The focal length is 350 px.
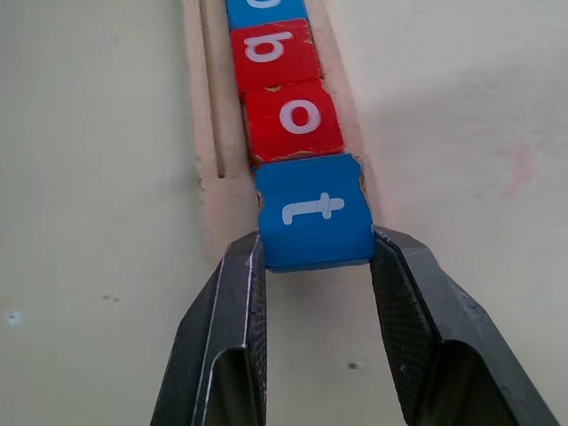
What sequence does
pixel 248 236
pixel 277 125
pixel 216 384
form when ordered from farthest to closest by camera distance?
pixel 277 125, pixel 248 236, pixel 216 384

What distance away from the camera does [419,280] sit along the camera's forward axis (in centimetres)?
6.8

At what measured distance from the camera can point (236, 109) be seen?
5.26 inches

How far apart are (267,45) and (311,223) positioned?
0.079 meters

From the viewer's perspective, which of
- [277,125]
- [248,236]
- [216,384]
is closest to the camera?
[216,384]

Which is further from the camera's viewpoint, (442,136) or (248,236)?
(442,136)

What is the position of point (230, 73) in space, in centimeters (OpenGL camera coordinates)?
(-2.0, 5.6, -13.9)

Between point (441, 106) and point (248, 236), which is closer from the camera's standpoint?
point (248, 236)

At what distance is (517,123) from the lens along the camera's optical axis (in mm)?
131

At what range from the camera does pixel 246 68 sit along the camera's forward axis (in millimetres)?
133

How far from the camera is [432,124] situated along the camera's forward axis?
0.432 ft

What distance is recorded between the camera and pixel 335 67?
0.139m

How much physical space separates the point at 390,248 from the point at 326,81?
8.0cm

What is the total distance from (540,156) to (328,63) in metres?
0.086

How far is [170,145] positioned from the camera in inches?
5.25

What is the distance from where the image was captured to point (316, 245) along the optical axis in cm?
9.4

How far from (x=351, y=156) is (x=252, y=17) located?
8.0cm

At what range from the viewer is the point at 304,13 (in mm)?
141

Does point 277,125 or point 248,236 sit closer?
point 248,236

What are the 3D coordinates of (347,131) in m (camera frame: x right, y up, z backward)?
(0.025, 0.030, -0.130)

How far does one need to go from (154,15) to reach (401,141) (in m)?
0.121

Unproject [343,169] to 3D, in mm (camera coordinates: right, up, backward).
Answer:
(18, 13, -103)

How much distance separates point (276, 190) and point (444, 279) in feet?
0.171
